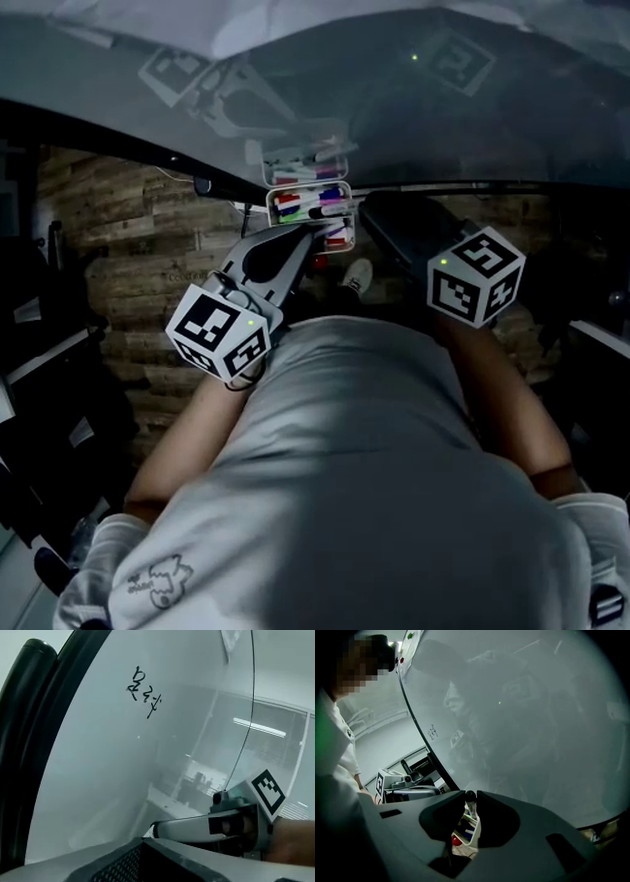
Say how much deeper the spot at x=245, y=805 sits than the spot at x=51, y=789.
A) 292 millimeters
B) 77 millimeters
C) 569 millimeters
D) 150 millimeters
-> B
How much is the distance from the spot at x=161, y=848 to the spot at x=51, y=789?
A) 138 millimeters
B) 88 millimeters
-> B
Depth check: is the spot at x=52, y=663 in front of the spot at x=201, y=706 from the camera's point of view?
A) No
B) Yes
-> B
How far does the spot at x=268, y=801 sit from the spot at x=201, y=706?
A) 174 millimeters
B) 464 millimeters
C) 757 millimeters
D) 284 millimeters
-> A
